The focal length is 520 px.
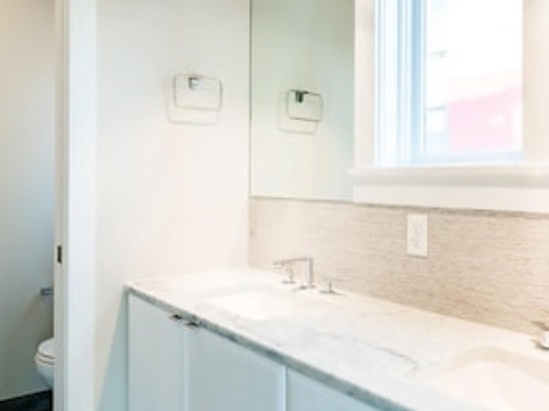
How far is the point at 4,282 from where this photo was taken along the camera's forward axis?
2.60 m

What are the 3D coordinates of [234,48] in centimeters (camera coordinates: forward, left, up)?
(216, 17, 67)

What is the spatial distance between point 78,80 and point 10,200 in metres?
1.14

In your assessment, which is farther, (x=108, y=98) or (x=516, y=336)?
(x=108, y=98)

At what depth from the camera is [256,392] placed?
50.4 inches

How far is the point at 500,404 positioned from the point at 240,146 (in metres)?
1.40

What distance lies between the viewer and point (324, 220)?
1.90m

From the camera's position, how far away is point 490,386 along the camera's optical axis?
4.00 ft

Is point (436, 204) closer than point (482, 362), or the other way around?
point (482, 362)

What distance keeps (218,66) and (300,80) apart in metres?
0.35

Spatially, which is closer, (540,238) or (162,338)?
(540,238)

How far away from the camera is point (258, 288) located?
1.92 meters

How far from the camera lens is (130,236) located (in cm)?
192

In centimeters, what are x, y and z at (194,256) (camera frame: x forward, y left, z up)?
(209, 32, -20)

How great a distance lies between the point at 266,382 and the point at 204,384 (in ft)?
0.98

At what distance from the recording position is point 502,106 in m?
1.47

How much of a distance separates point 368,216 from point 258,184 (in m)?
0.62

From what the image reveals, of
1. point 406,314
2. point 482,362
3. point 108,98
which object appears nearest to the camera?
point 482,362

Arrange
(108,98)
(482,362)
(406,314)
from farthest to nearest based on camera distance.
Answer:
(108,98)
(406,314)
(482,362)

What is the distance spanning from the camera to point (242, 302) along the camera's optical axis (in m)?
1.82

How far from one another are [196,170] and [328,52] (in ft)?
2.29

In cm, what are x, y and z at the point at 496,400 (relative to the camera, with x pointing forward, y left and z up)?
(119, -50, -44)

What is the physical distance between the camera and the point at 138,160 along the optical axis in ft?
6.32
